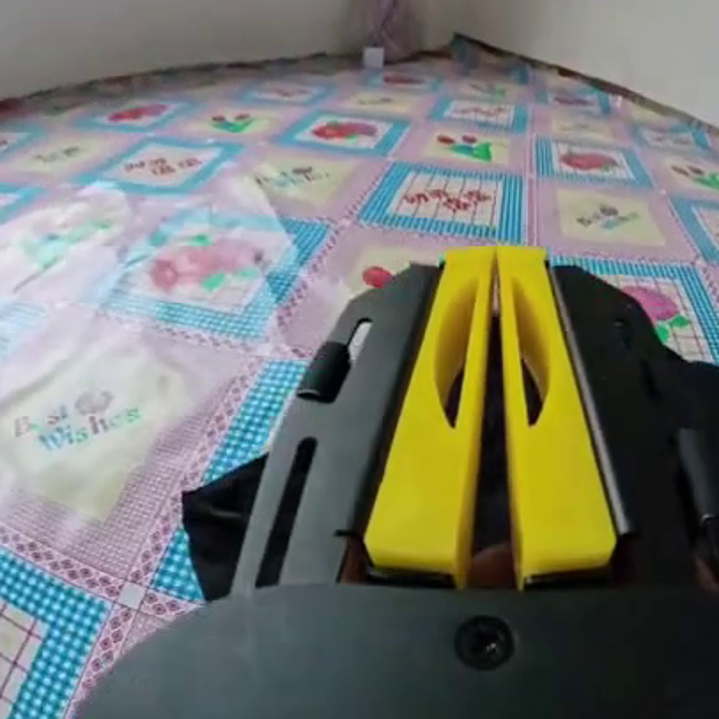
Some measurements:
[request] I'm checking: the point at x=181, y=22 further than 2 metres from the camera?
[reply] No
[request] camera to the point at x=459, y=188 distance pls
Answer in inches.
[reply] 36.0 inches
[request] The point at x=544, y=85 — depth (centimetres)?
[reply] 149.3 centimetres
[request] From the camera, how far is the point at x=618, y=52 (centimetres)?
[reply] 128.5 centimetres
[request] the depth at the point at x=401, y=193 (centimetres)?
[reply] 89.2 centimetres
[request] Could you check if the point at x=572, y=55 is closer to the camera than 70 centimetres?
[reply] No
